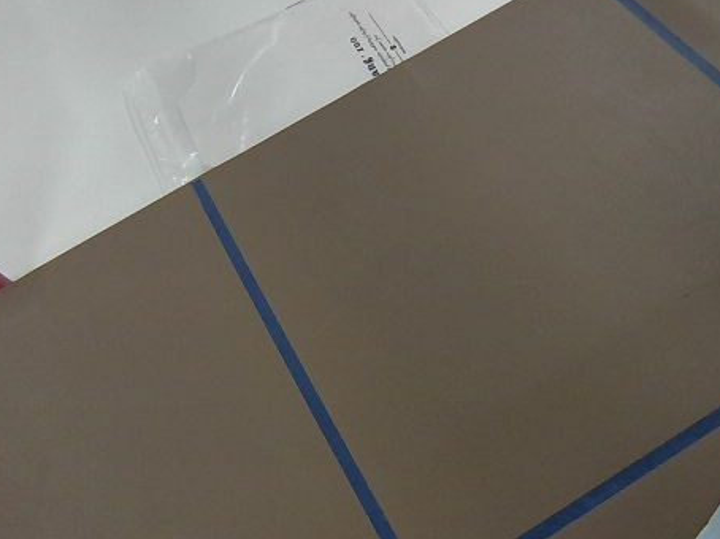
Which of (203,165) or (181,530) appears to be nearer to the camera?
(181,530)

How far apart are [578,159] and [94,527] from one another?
444 millimetres

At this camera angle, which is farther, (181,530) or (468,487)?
(181,530)

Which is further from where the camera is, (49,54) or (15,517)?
(49,54)

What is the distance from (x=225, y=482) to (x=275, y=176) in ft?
0.848

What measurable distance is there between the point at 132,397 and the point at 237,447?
0.097 m

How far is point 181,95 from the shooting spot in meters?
0.860

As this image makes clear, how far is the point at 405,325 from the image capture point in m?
0.534

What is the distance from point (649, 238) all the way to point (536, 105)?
155 mm

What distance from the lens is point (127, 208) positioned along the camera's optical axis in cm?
79.3

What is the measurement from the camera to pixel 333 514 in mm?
476

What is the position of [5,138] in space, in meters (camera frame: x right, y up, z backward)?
(-0.407, 0.149, -0.893)

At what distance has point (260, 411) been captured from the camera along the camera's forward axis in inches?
20.70

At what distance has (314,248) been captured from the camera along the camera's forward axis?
58.7 centimetres

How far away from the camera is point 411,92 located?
2.123 ft

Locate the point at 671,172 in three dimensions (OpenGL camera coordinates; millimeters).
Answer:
(235, 74, -546)

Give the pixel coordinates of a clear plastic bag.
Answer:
(273, 65)

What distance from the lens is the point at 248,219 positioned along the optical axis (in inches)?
24.28
